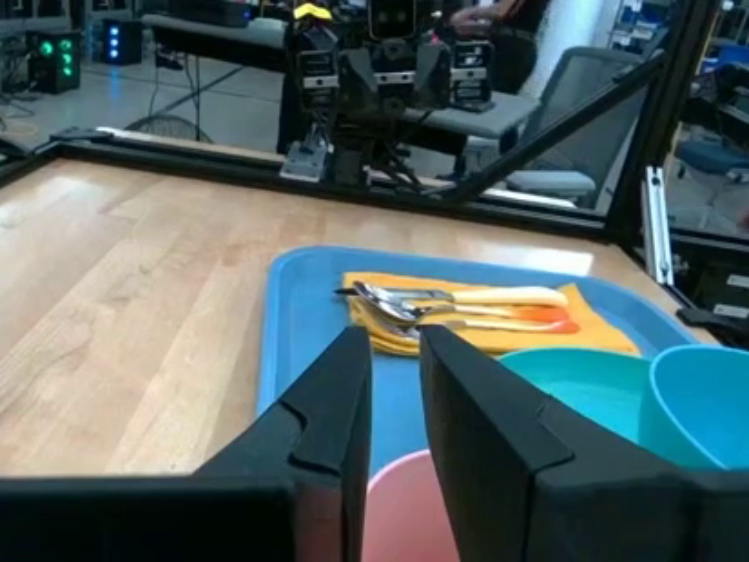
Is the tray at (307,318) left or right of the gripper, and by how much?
Left 3 cm.
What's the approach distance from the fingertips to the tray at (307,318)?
About 32 cm.
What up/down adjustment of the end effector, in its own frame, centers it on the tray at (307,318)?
Down 16 cm.
